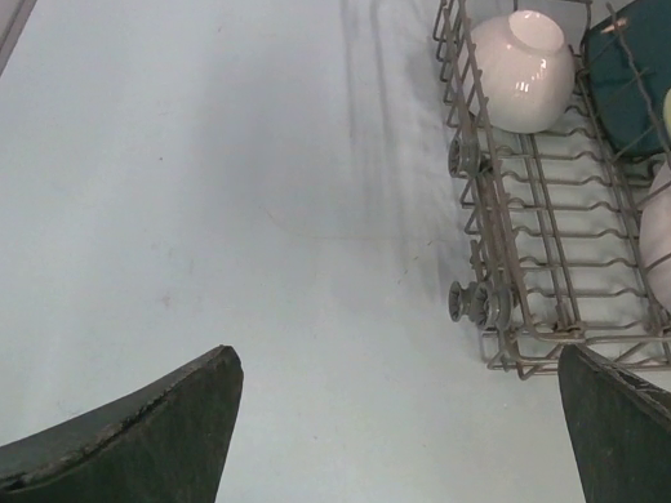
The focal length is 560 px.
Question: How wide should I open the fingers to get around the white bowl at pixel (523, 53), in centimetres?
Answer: Edge to edge, the white bowl at pixel (523, 53) spans 8.8 centimetres.

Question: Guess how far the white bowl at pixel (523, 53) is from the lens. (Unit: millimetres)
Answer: From the viewpoint of this photo, the white bowl at pixel (523, 53) is 474 millimetres away.

